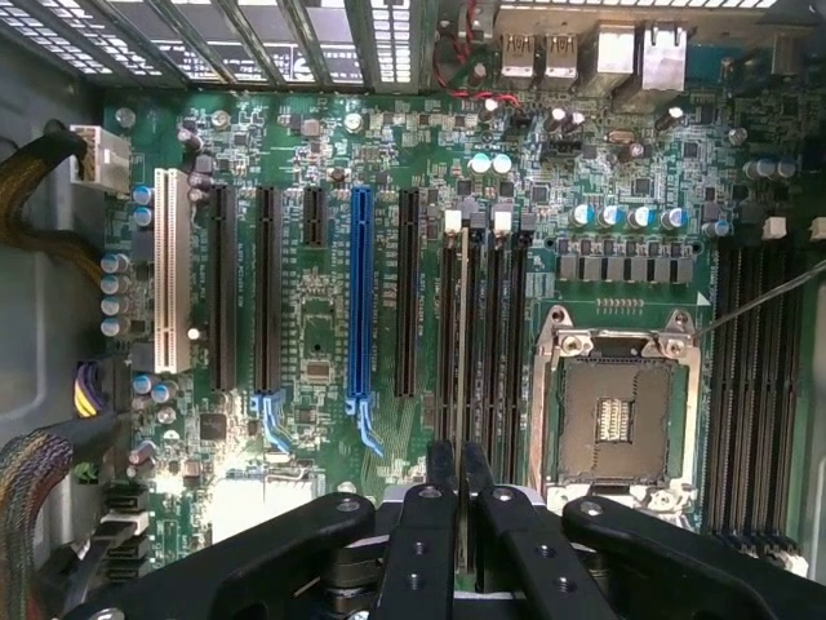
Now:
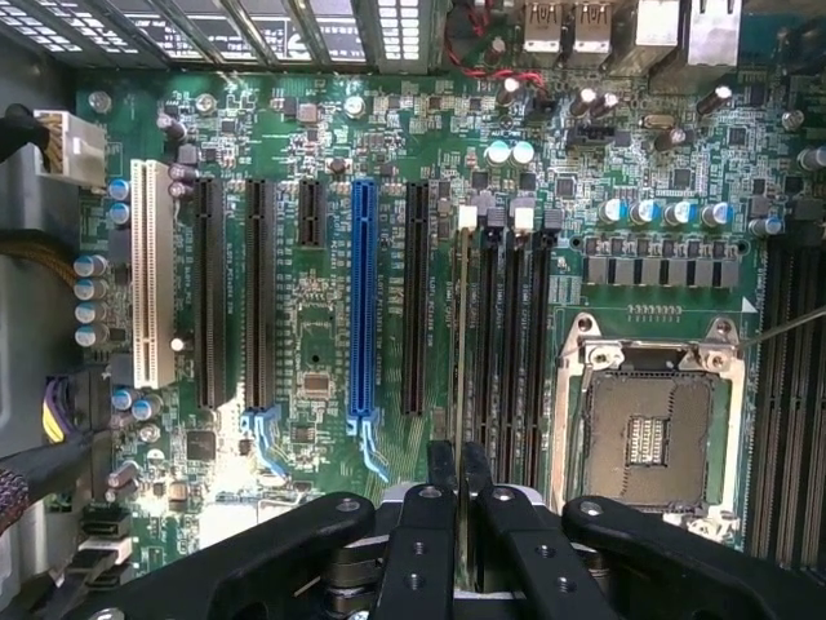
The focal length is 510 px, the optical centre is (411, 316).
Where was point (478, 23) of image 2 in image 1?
[461, 52]
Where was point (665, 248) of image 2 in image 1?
[628, 248]
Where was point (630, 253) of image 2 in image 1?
[597, 253]
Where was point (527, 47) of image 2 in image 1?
[504, 72]
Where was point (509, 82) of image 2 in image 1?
[489, 102]
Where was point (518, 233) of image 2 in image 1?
[498, 234]
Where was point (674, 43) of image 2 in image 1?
[630, 70]
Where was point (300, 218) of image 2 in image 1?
[304, 221]
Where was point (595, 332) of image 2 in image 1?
[567, 323]
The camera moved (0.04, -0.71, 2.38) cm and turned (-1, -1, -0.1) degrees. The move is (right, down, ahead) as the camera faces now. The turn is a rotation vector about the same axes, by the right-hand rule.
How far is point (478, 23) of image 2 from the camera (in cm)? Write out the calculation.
Match in image 1: (461, 52)
Lens distortion: small
Without the rotation = (461, 52) rotated by (1, 1, 0.1) degrees = (471, 40)
Disparity in y = 40 - 23 = 17 px
Pixels from centre = 40 - 316 = -276 px
Depth = (focal length · move down - pixels from centre · move ahead) / disparity = (510 · (-0.71) - (-276) · 2.38) / 17 = (-362.1 - (-656.88)) / 17 = 294.78 / 17 = 17.3 cm
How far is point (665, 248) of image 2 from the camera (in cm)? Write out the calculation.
Match in image 1: (628, 248)
Lens distortion: small
Without the rotation = (628, 248) rotated by (1, 1, 0.1) degrees = (639, 239)
Disparity in x = 639 - 665 = -26 px
Pixels from centre = 639 - 411 = 228 px
Depth = (focal length · move right - pixels from centre · move ahead) / disparity = (510 · 0.04 - 228 · 2.38) / (-26) = (20.4 - 542.64) / (-26) = -522.24 / (-26) = 20.1 cm
